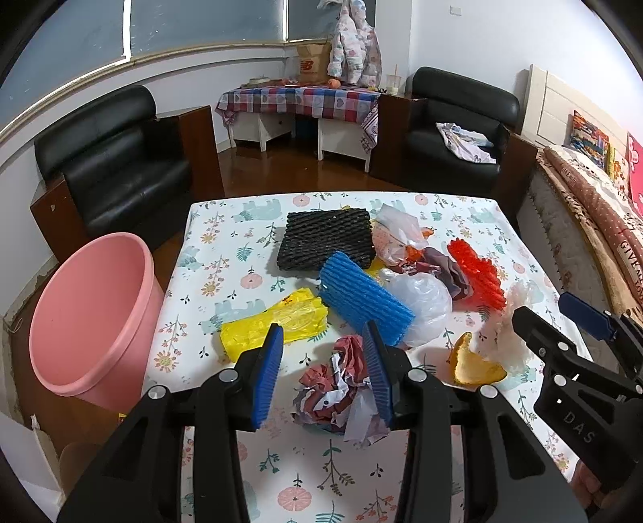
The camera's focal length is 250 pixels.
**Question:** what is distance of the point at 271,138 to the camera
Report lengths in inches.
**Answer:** 72.2 in

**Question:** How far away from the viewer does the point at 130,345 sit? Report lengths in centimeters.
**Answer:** 16.2 cm

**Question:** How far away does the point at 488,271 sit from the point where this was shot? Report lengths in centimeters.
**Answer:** 18.6 cm

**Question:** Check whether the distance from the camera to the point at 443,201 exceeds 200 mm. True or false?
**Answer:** true

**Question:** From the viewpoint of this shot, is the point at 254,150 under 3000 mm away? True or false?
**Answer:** true

